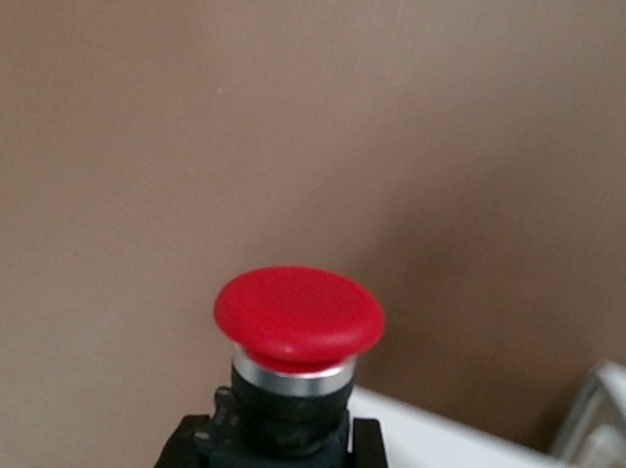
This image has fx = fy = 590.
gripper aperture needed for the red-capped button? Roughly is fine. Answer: 36 mm.
